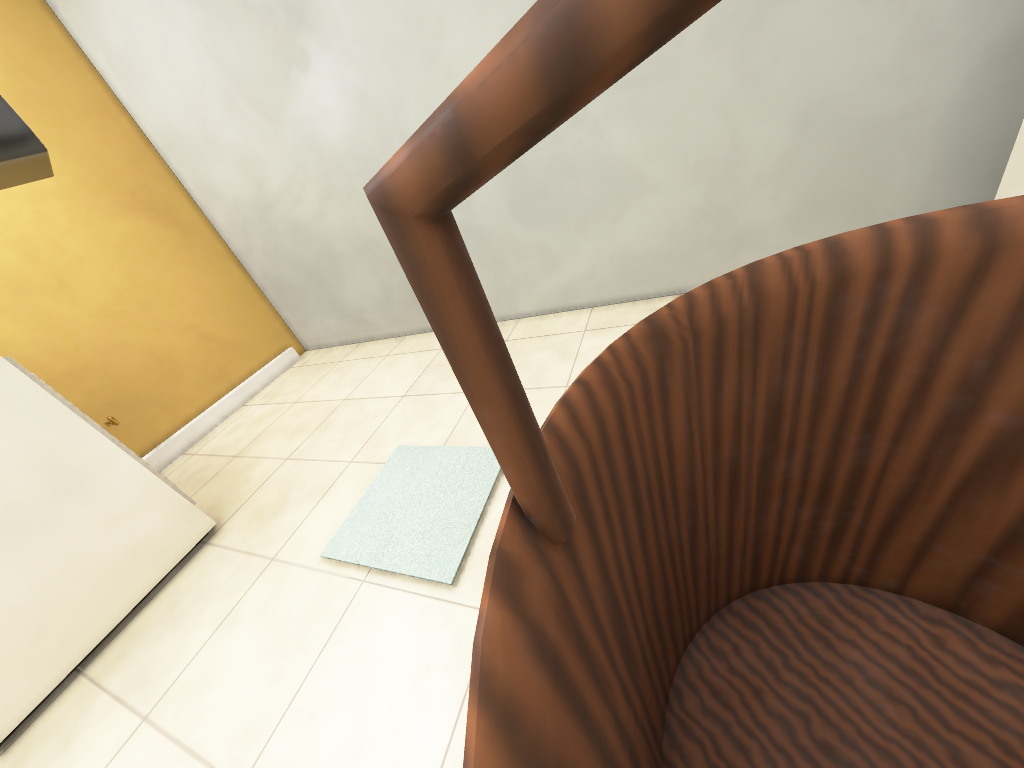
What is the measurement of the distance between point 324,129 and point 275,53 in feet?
0.882

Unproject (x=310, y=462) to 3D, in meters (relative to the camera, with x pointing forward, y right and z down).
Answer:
(1.405, -0.759, 0.296)

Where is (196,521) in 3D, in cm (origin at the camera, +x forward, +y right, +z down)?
(120.6, -102.0, 44.5)

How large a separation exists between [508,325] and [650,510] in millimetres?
1486

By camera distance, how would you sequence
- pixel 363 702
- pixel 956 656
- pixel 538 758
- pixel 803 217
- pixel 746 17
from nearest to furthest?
pixel 538 758 → pixel 956 656 → pixel 363 702 → pixel 746 17 → pixel 803 217

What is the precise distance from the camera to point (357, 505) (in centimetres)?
110.8

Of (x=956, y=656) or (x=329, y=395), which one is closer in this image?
(x=956, y=656)

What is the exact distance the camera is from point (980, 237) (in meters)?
0.294

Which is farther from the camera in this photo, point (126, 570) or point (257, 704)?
point (126, 570)

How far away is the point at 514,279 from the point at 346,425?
96.3 centimetres

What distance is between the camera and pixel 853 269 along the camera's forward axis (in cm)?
32.5

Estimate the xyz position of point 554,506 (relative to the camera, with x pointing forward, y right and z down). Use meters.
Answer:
(0.200, 0.023, 0.066)

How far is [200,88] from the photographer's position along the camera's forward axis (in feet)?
5.237

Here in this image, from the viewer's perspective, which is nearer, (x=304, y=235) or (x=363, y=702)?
(x=363, y=702)

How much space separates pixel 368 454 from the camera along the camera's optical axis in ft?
4.343

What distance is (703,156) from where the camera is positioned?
120.7 cm

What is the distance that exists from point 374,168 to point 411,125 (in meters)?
0.261

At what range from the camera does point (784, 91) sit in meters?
1.058

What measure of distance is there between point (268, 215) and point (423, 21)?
122.6cm

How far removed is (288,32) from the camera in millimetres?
1357

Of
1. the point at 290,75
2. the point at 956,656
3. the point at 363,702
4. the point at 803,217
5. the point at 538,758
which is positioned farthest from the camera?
the point at 290,75

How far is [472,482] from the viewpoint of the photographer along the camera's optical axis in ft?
3.380

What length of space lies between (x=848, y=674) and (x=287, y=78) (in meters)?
2.285
